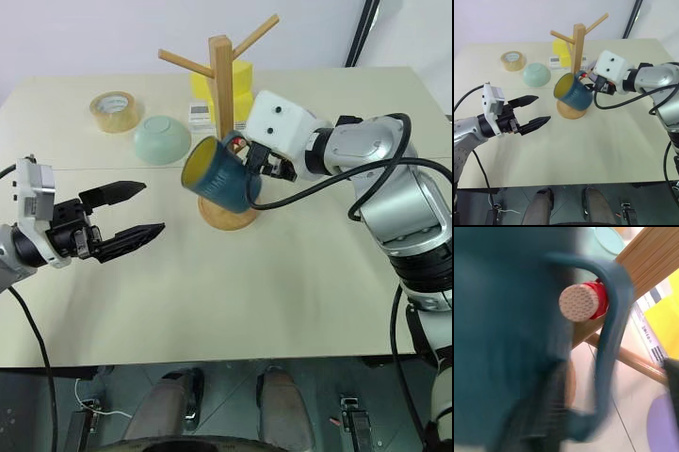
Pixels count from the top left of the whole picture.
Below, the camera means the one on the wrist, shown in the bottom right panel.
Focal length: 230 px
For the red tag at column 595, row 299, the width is 1.2 centimeters.
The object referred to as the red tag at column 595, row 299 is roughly 1.7 centimeters long.
